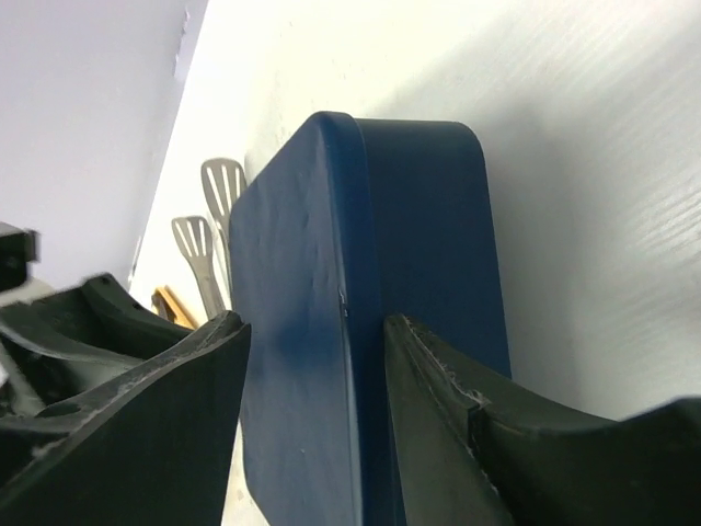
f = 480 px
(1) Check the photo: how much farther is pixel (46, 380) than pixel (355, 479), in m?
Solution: 0.124
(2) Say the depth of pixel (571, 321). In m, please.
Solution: 0.191
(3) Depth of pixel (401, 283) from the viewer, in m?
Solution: 0.155
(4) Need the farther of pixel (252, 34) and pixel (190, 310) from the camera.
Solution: pixel (190, 310)
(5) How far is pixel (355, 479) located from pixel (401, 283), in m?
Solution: 0.061
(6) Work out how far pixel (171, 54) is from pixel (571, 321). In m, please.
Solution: 0.596
